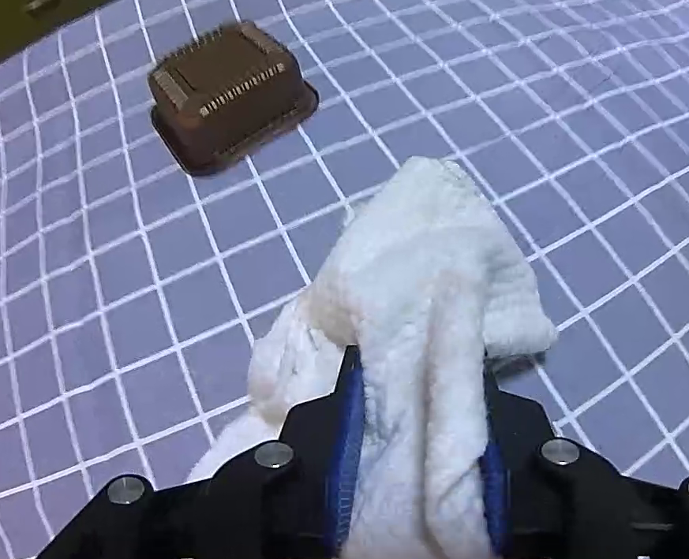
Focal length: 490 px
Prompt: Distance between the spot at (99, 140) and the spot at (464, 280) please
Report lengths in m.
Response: 0.203 meters

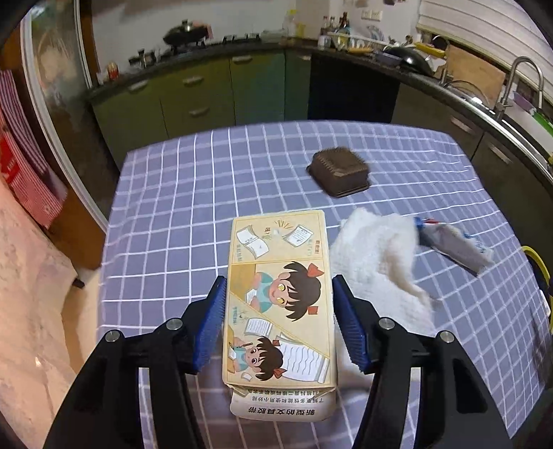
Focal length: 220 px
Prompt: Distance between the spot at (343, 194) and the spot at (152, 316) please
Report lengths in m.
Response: 0.243 meters

